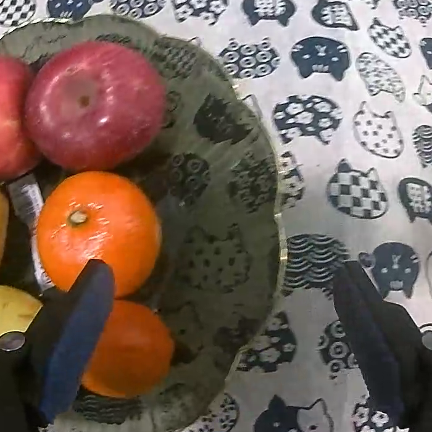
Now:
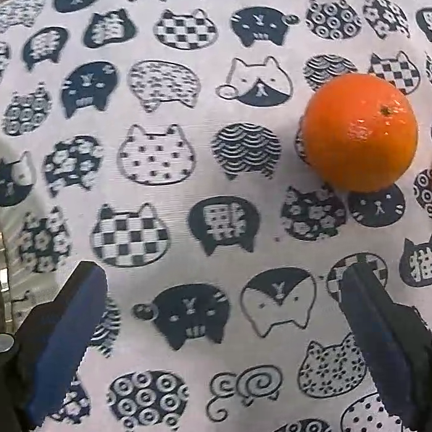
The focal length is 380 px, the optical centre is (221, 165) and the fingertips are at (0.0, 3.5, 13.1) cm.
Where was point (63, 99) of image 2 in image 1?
[295, 60]
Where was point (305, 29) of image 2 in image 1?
out of view
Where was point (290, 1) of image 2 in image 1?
out of view
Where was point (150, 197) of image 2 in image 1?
[374, 163]
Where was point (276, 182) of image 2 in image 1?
out of view
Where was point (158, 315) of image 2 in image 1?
[375, 265]
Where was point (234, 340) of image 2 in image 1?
[418, 297]
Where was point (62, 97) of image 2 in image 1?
[292, 58]
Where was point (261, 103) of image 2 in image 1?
out of view
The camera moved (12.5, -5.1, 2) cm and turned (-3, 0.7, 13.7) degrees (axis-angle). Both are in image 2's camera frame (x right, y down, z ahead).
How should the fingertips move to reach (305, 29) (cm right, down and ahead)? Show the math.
In image 1: out of view, so can't triangulate
Estimated depth ≈ 25.3 cm
Right of the camera ≈ 6.0 cm
Down from the camera ≈ -9.6 cm
Offset = (right, down, depth) − fingertips = (6.0, -9.6, 25.3) − (0.0, 3.5, 13.1) = (6.0, -13.1, 12.2) cm
If I closed now, would that point be between the fingertips? no
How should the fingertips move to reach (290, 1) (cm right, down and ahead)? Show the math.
In image 1: out of view, so can't triangulate
Estimated depth ≈ 25.6 cm
Right of the camera ≈ 5.0 cm
Down from the camera ≈ -12.0 cm
Offset = (right, down, depth) − fingertips = (5.0, -12.0, 25.6) − (0.0, 3.5, 13.1) = (5.0, -15.5, 12.5) cm
If I closed now, would that point be between the fingertips? no
